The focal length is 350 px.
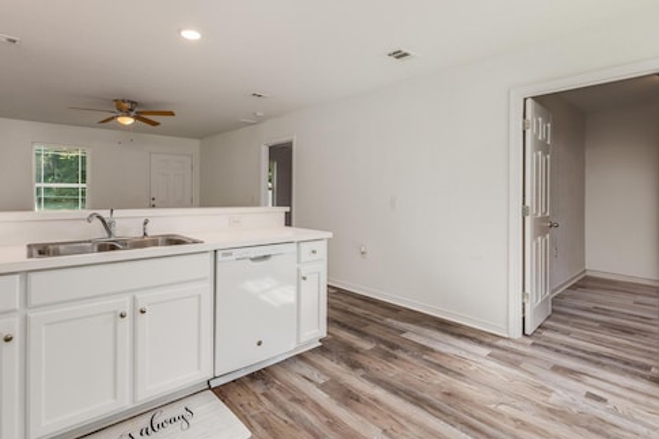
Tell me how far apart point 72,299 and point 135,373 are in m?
0.53

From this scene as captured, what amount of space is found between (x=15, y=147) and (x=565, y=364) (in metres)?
7.42

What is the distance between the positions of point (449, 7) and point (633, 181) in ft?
14.7

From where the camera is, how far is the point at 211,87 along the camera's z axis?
12.2 feet

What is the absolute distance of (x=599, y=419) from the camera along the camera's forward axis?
83.7 inches

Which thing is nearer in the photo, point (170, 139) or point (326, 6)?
point (326, 6)

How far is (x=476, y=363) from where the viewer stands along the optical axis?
269cm

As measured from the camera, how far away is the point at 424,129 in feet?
11.7

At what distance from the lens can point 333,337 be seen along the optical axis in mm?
3026

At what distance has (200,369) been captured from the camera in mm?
2127

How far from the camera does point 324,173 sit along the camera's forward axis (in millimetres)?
4642

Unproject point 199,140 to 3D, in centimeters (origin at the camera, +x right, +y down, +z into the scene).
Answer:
(-289, -175, 738)

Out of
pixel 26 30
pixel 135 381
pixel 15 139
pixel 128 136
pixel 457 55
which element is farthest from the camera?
pixel 128 136

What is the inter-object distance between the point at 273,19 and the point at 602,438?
2.97 metres

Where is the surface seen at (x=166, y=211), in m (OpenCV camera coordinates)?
(-1.21, -0.06, 2.48)

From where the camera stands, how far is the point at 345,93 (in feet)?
13.4

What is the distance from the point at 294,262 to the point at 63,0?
7.31 ft

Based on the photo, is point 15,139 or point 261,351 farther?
point 15,139

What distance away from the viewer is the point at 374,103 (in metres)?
3.96

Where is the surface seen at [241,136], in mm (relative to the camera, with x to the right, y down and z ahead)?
(-1613, -1510, 6121)

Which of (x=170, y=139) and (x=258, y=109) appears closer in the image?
(x=258, y=109)

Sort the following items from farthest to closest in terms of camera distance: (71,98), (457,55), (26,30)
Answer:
(71,98) → (457,55) → (26,30)

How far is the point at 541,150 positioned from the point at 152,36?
11.0ft
